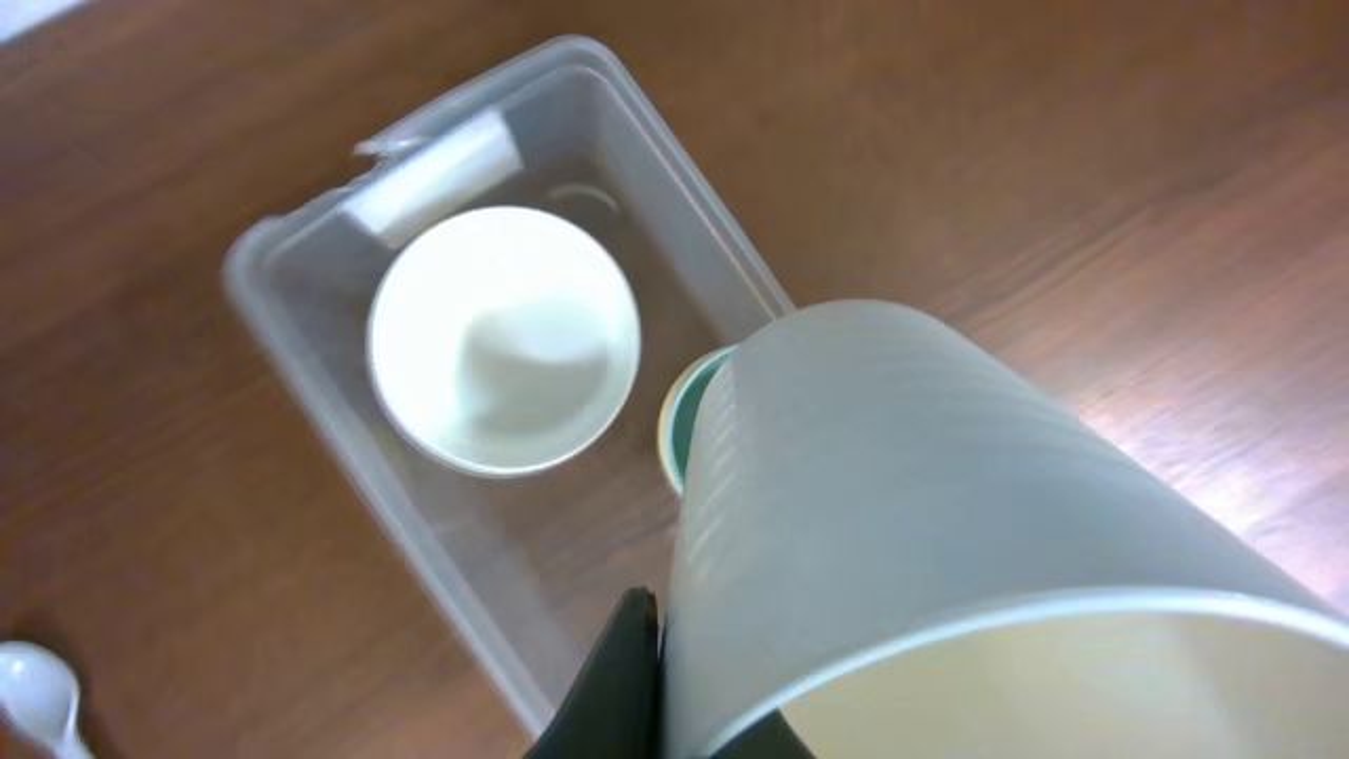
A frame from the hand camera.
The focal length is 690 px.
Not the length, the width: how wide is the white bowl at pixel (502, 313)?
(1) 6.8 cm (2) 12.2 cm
(2)
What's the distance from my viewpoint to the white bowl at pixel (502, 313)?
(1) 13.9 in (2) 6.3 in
(1)
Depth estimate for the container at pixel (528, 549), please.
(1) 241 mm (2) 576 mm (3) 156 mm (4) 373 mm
(4)
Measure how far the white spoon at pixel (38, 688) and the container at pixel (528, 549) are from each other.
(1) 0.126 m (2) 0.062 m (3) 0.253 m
(3)
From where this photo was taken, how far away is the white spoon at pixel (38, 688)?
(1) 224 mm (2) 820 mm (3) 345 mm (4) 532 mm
(3)
